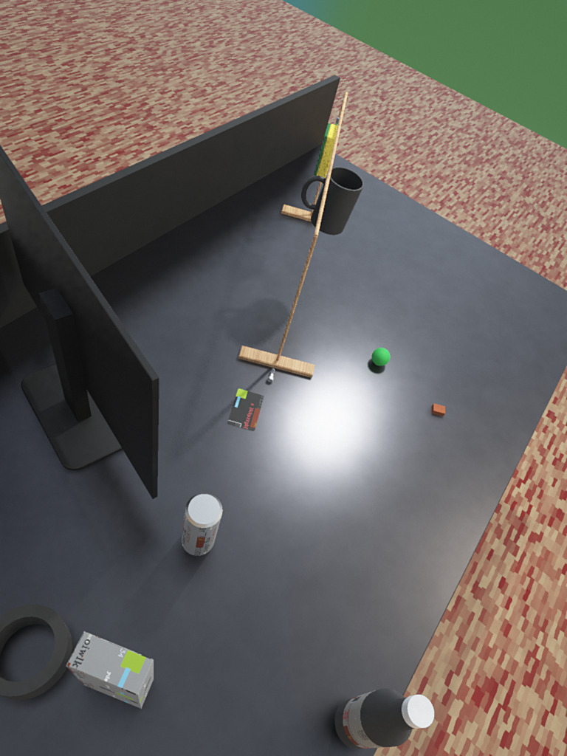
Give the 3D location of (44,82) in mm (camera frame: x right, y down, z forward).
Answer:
(-1514, -1874, 3277)

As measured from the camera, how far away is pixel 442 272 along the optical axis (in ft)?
4.576

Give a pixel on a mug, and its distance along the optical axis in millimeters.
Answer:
[335, 199], 997 millimeters

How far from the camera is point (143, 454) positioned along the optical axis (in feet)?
2.323

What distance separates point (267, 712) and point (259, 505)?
0.999ft

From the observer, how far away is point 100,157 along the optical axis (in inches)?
115.57

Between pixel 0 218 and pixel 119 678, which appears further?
pixel 0 218

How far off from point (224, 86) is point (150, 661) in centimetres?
396.2

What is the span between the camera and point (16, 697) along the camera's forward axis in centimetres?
65.1

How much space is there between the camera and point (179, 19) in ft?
13.853

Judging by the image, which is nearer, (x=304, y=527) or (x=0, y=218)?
(x=304, y=527)

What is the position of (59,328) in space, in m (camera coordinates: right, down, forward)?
(-0.312, -0.068, 0.719)

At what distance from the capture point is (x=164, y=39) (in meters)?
3.958

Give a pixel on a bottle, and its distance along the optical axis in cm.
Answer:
[382,718], 60.3 cm

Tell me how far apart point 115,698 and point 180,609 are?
13.7 centimetres

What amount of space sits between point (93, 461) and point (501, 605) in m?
1.633

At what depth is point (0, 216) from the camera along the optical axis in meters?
2.506

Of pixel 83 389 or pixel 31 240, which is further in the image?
pixel 83 389

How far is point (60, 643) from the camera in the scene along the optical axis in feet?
2.239
